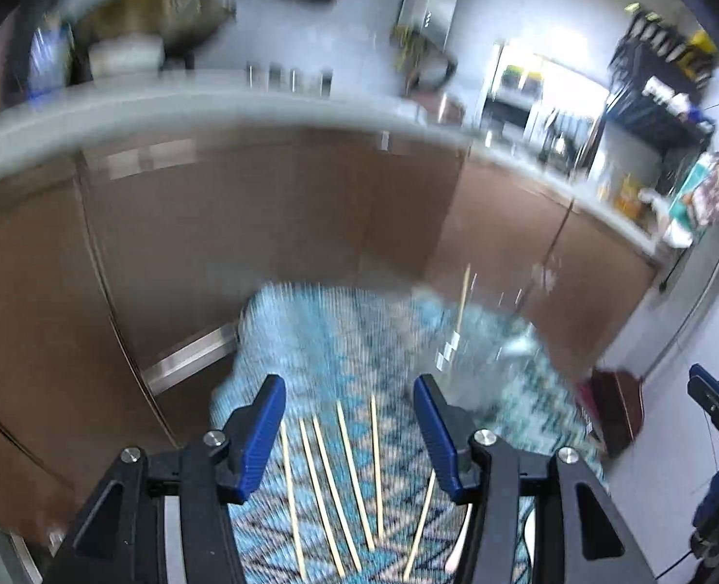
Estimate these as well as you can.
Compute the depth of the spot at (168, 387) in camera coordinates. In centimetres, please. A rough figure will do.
Looks like 40 cm.
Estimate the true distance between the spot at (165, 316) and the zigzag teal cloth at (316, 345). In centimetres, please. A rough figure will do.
Somewhere around 23 cm.
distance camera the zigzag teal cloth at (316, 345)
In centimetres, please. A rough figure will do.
Maybe 44 cm.
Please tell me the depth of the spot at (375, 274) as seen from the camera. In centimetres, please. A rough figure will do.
It's about 88 cm away.
